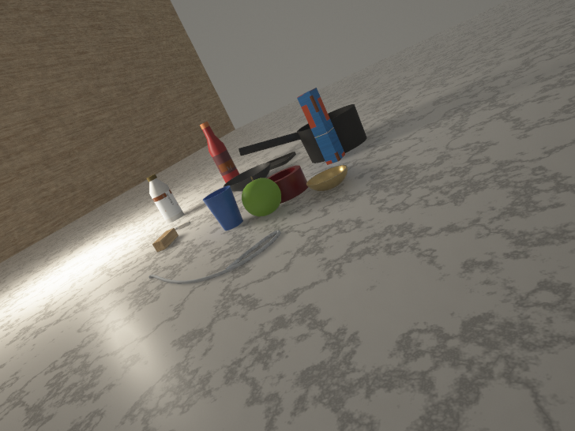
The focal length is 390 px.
[INFO] camera distance the bowl located at 247,174 minus the pot located at 341,125: 256 millimetres
[INFO] the bottle located at 164,200 depth estimate: 1208 millimetres
[INFO] distance the bottle located at 164,200 to the bowl located at 247,174: 272 millimetres
[INFO] depth reading for the block located at 165,240: 951 millimetres
[INFO] which nearer point 339,110 or point 330,169: point 330,169
[INFO] the pot located at 341,125 distance from the block located at 165,240: 525 millimetres
[INFO] nearest to cam (point 298,322|point 248,190): point 298,322
[INFO] depth at point 561,9: 1636 millimetres
